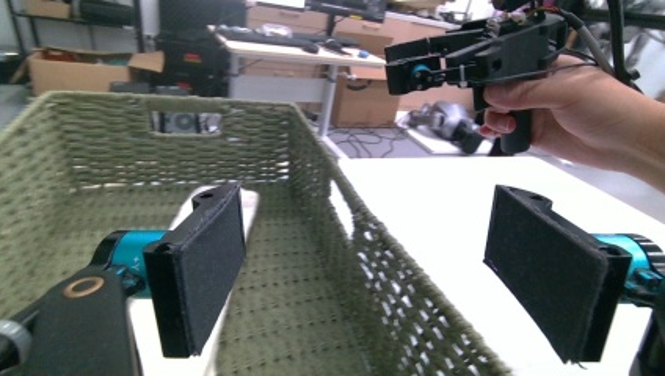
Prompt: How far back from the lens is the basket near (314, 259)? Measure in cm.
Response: 35.7 centimeters

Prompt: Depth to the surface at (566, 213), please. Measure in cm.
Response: 56.6 centimeters

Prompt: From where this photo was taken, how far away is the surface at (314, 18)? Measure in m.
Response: 2.391 meters

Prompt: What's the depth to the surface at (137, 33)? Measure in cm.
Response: 254.4 centimeters

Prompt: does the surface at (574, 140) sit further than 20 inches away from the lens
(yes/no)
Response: no

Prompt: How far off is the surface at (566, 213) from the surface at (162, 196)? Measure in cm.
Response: 61.9 centimeters

